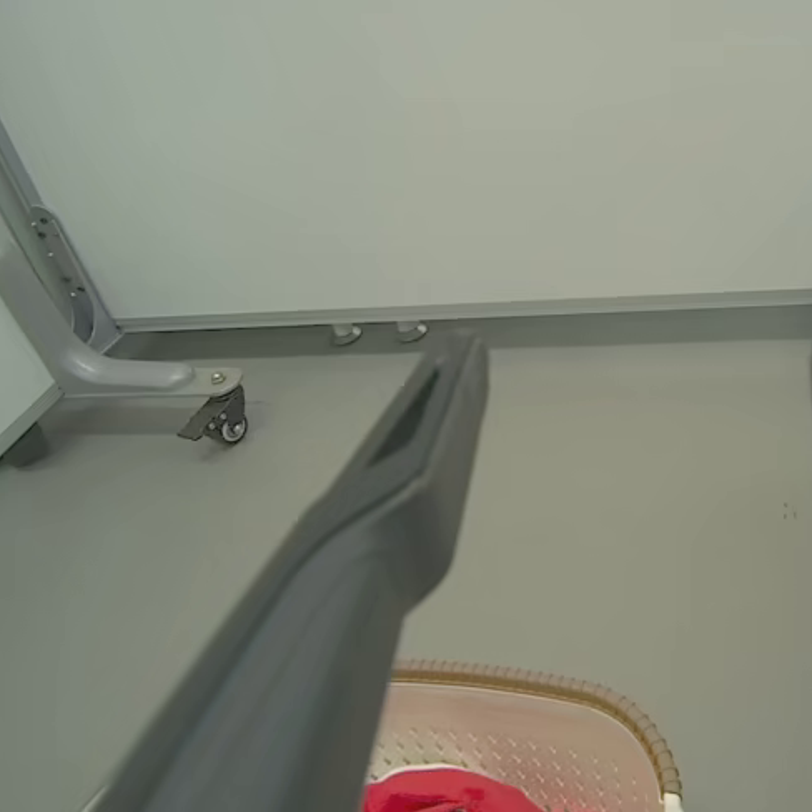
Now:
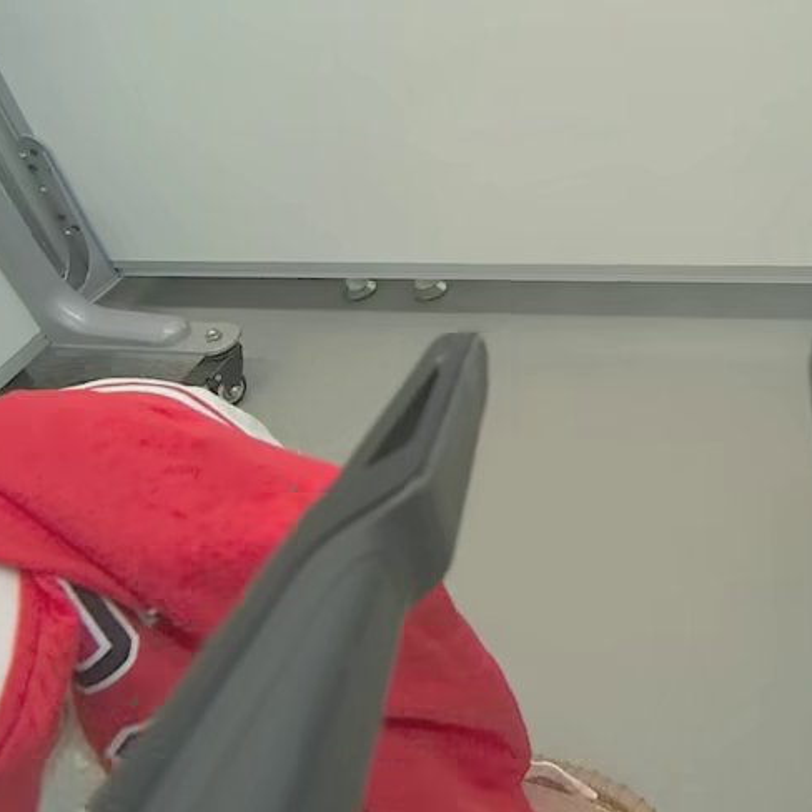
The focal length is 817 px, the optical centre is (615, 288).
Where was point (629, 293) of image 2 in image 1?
[593, 325]
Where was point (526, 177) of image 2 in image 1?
[497, 223]
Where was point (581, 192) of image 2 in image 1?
[547, 235]
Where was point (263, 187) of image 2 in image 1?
[258, 243]
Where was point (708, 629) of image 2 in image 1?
[675, 602]
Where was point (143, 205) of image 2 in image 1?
[144, 265]
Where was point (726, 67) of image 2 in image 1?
[667, 122]
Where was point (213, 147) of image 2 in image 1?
[212, 209]
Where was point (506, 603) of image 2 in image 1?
[498, 594]
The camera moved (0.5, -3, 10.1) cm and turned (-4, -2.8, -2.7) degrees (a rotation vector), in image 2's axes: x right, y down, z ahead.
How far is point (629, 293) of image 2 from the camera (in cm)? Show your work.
Same point in image 1: (593, 325)
Lens distortion: small
Without the rotation = (593, 325) rotated by (4, 2.8, 2.7) degrees = (633, 268)
Parallax in y = 268 - 293 = -25 px
Pixels from centre = 268 - 288 = -20 px
Depth = (focal length * move down - pixels from centre * move ahead) / parallax = (817 * (-3) - (-20) * 10.1) / (-25) = (-2451 - (-202)) / (-25) = -2249 / (-25) = 90.0 cm
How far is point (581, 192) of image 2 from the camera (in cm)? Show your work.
Same point in image 1: (547, 235)
Lens distortion: small
Without the rotation = (547, 235) rotated by (4, 2.8, 2.7) degrees = (591, 175)
Parallax in y = 175 - 192 = -17 px
Pixels from centre = 175 - 288 = -113 px
Depth = (focal length * move down - pixels from centre * move ahead) / parallax = (817 * (-3) - (-113) * 10.1) / (-17) = (-2451 - (-1141.3)) / (-17) = -1309.7 / (-17) = 77.0 cm
